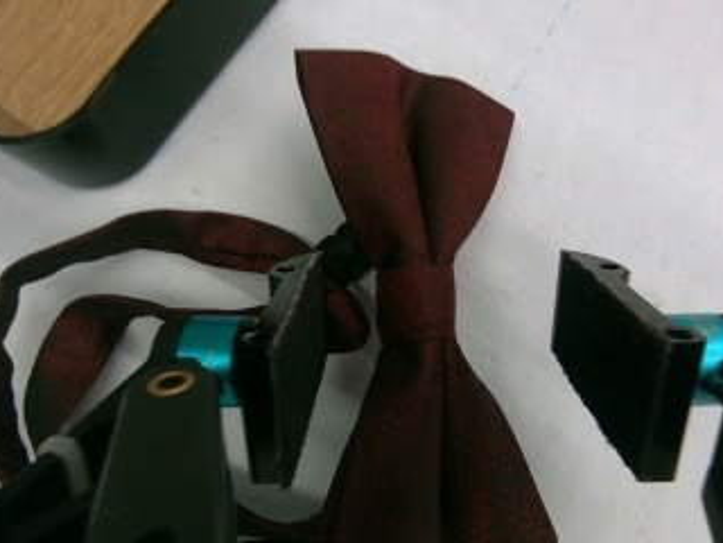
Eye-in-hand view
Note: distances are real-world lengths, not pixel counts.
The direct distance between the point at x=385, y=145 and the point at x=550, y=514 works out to 96 mm.
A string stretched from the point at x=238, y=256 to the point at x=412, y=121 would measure 56 mm.
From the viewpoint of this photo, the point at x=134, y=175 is 139 mm away.
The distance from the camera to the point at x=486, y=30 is 146 mm.
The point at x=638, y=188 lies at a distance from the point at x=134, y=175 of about 141 mm.
